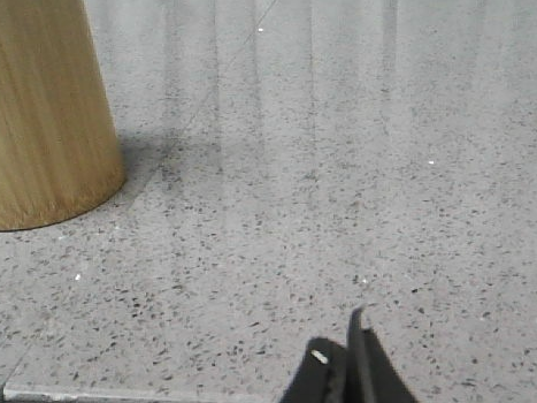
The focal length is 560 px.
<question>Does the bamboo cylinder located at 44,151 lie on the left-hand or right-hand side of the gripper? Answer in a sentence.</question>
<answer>To line up with the bamboo cylinder located at 44,151, the gripper must shift left.</answer>
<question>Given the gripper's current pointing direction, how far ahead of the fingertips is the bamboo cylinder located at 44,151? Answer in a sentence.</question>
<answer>To be level with the bamboo cylinder located at 44,151, the gripper must still advance 5.6in.</answer>
